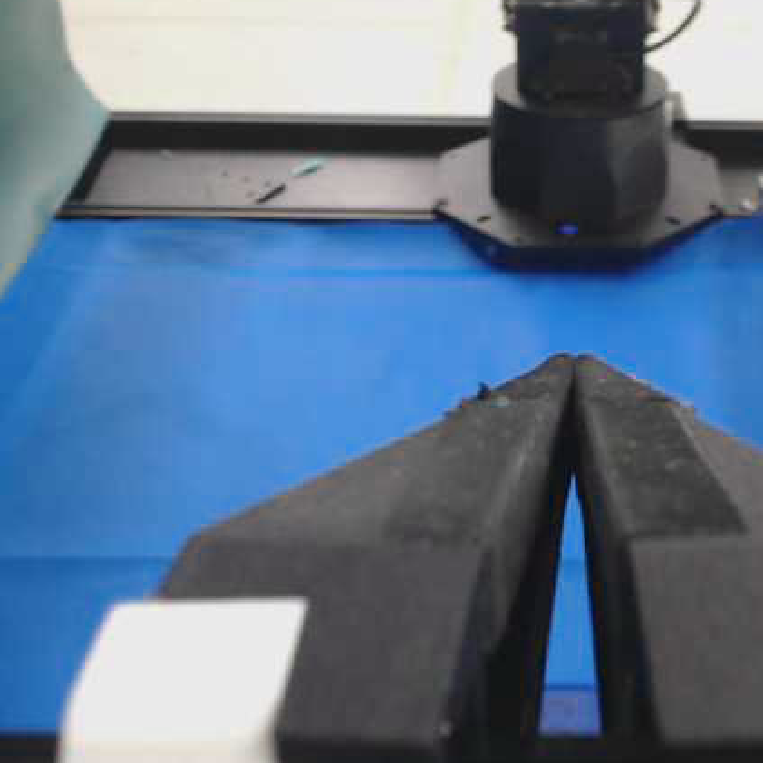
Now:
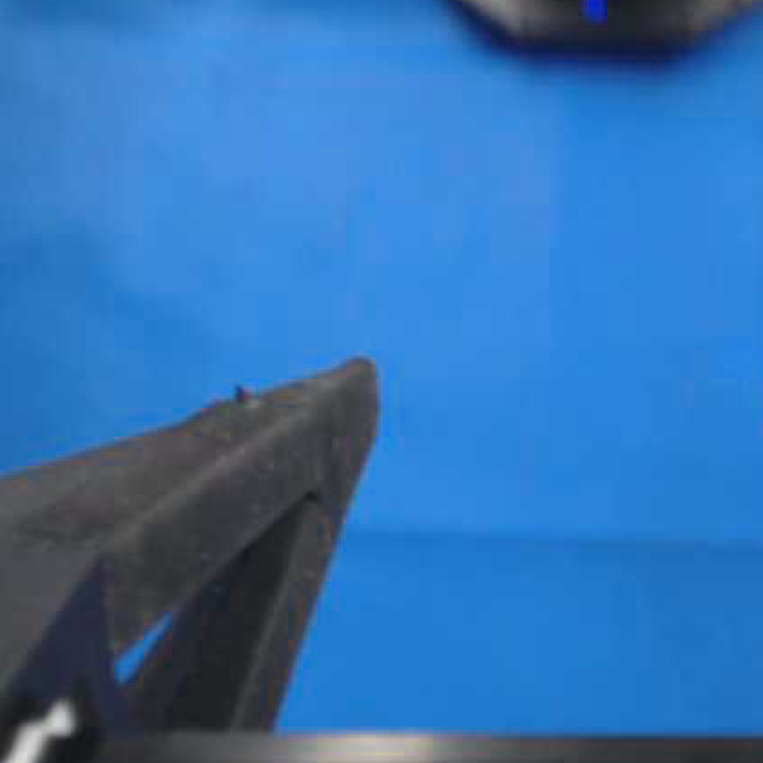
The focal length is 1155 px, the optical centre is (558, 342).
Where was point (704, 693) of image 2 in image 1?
hidden
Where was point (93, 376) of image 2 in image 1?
[189, 467]
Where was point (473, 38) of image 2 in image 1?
[479, 261]
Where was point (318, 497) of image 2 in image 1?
on the gripper
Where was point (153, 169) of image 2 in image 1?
[236, 343]
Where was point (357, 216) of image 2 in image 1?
[392, 368]
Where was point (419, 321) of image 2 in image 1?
hidden
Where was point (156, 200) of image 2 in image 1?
[239, 361]
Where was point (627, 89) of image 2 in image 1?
[596, 288]
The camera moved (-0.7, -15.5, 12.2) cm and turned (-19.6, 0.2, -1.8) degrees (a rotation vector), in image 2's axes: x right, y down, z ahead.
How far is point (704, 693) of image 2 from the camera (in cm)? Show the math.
Match in image 1: hidden, so can't triangulate
Estimated depth ≈ 38.0 cm
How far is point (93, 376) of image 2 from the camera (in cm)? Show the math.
Match in image 1: (189, 467)
Lens distortion: small
Without the rotation = (189, 467) rotated by (19.6, -0.2, 1.8) degrees = (178, 54)
Parallax in y = 54 - 376 = -322 px
Pixels from centre = 54 - 342 = -288 px
Depth = (focal length * move down - pixels from centre * move ahead) / parallax = (1155 * (-15.5) - (-288) * 12.2) / (-322) = (-17902.5 - (-3513.6)) / (-322) = -14388.9 / (-322) = 44.7 cm
